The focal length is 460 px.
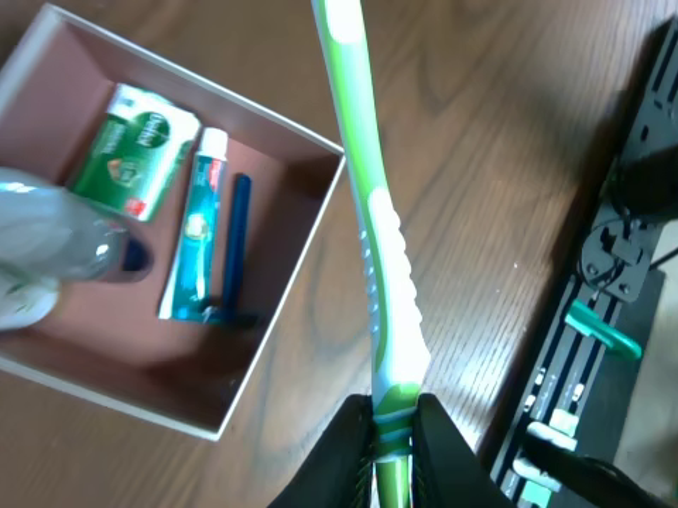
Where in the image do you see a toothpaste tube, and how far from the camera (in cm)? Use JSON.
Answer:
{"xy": [195, 225], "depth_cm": 34.1}

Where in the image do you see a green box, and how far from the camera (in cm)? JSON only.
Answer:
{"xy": [139, 148], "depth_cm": 32.9}

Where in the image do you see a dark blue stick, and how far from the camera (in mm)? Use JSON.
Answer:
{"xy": [239, 232], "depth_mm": 360}

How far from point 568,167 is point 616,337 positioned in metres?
0.163

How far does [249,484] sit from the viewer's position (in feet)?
1.145

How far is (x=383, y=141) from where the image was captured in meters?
0.392

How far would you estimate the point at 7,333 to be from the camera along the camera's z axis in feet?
0.996

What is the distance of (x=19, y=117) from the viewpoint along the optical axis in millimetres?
288

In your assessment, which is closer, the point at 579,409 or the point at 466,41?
the point at 579,409

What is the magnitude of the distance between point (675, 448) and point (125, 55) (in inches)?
61.80

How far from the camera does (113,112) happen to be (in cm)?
33.0

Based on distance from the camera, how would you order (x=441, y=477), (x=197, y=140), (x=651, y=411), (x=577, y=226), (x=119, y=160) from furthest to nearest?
(x=651, y=411) > (x=577, y=226) > (x=197, y=140) > (x=119, y=160) > (x=441, y=477)

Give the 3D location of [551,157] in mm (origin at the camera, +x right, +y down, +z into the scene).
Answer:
(200, -91, 415)

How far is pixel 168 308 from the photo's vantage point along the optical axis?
1.135 feet

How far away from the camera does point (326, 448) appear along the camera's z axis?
0.071 meters

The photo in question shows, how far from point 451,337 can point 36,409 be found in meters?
0.311

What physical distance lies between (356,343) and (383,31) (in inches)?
10.68

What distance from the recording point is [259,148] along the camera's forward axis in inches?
14.35

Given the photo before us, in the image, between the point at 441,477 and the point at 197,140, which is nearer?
the point at 441,477

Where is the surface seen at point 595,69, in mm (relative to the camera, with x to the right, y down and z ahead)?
(255, -184, 432)
